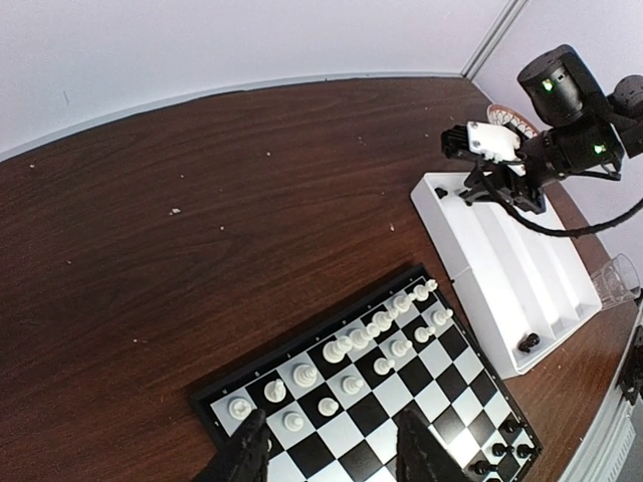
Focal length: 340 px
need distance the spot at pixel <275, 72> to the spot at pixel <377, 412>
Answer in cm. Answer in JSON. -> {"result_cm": 50.2}
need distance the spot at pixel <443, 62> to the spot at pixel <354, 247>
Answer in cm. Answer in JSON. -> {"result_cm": 59.8}
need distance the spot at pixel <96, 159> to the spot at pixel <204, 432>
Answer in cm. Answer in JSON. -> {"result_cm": 32.6}
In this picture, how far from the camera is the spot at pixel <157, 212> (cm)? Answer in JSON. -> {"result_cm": 32.4}
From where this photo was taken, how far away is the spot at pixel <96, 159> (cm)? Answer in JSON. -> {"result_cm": 32.9}
